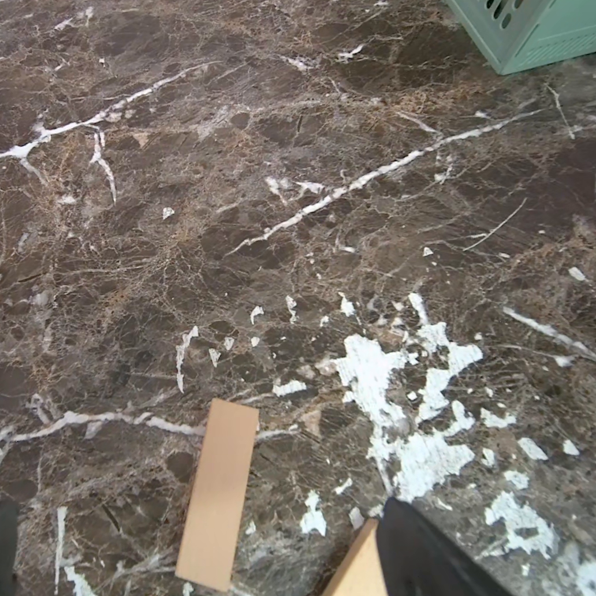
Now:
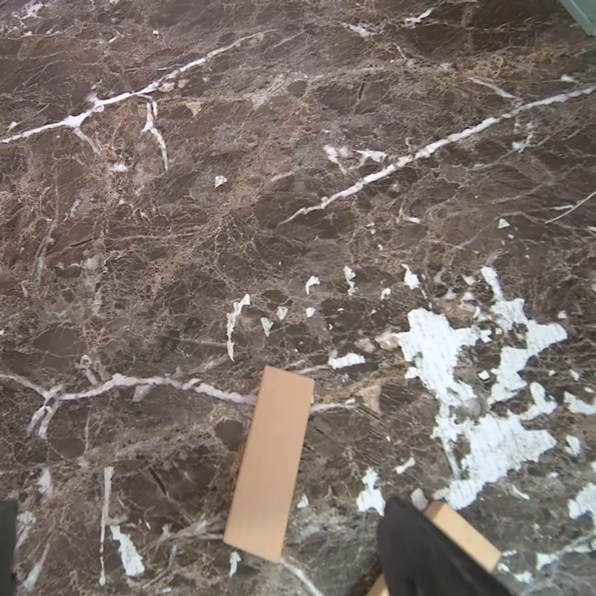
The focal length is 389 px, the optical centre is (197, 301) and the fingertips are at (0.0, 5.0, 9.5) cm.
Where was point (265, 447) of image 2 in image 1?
[214, 477]
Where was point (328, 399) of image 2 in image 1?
[273, 426]
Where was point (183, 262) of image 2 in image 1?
[133, 295]
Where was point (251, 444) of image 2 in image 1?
[201, 475]
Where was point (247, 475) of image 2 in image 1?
[197, 506]
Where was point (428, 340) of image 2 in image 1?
[362, 364]
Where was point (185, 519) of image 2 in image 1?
[138, 554]
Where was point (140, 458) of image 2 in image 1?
[93, 496]
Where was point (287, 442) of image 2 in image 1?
[235, 470]
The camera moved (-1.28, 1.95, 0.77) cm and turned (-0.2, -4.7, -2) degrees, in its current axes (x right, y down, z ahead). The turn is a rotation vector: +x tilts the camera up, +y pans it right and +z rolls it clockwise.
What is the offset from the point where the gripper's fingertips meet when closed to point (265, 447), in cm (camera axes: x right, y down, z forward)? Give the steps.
In image 1: (214, 477)
Lens distortion: small
Corrected for the turn = (214, 477) rotated by (0.2, 4.7, 2) degrees = (240, 478)
Disparity in y = 478 - 447 = 31 px
Pixels from centre = 478 - 301 = 177 px
Depth = (focal length * move down - pixels from centre * move ahead) / disparity = (389 * 1.95 - 177 * 0.77) / 31 = (758.55 - 136.29) / 31 = 622.26 / 31 = 20.1 cm
Right of the camera ≈ 3.6 cm
Down from the camera ≈ 7.1 cm
Offset = (right, down, depth) - fingertips = (3.6, 7.1, 20.1) - (0.0, 5.0, 9.5) = (3.6, 2.1, 10.6) cm
Between the fingers? no
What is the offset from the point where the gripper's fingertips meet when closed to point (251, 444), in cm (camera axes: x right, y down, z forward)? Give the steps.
In image 1: (201, 475)
Lens distortion: small, but non-square pixels can throw off triangulation
Depth ≈ 20.9 cm
Right of the camera ≈ 2.9 cm
Down from the camera ≈ 7.2 cm
Offset = (right, down, depth) - fingertips = (2.9, 7.2, 20.9) - (0.0, 5.0, 9.5) = (2.9, 2.2, 11.4) cm
Between the fingers? no
